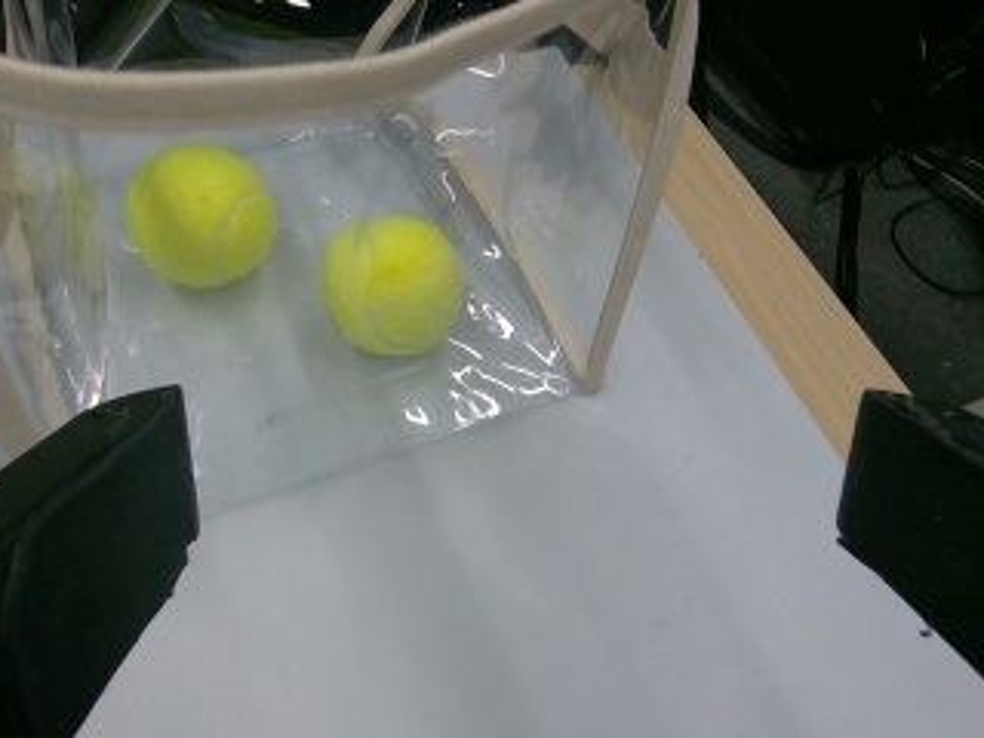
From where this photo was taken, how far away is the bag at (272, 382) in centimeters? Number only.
32.1
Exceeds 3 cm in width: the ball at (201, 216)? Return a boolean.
True
